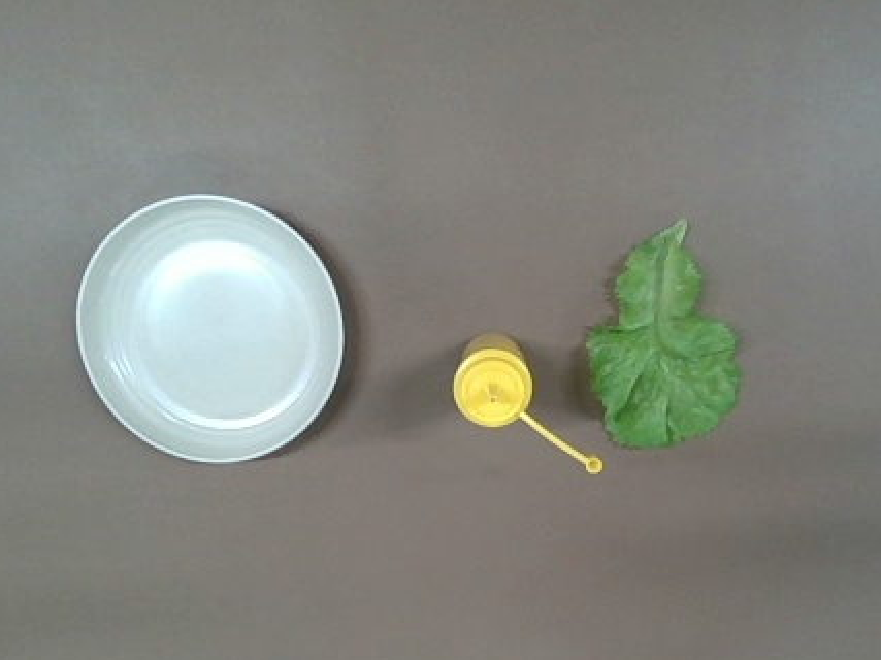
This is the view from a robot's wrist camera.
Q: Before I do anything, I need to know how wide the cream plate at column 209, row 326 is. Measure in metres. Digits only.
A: 0.198
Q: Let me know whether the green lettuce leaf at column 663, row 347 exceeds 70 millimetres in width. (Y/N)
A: Y.
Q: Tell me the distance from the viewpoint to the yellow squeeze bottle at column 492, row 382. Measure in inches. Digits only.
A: 18.5
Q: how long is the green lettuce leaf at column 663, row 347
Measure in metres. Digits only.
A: 0.145
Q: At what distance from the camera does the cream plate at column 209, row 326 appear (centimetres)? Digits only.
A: 60.7
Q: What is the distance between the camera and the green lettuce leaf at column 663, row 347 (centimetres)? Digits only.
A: 60.2
